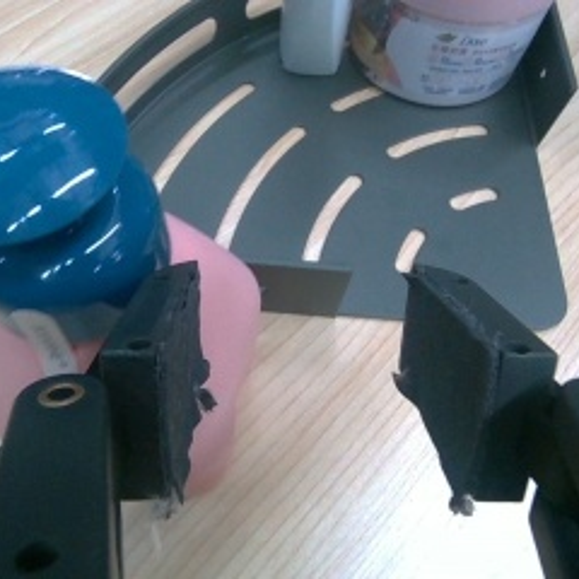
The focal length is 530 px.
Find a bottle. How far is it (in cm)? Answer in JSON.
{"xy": [437, 49], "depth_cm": 24.3}
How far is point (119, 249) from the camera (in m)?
0.090
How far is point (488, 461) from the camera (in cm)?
8.0
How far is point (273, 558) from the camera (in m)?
0.181
